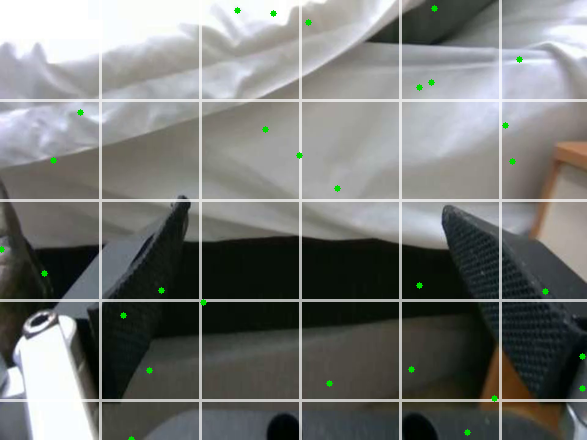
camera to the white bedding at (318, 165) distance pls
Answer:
about 37.5 cm
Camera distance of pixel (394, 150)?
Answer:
about 38.7 cm
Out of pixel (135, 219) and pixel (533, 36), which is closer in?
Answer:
pixel (135, 219)
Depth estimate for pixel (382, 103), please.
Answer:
about 37.5 cm
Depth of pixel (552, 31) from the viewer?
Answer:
about 41.9 cm
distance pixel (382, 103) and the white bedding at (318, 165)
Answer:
about 10.1 cm
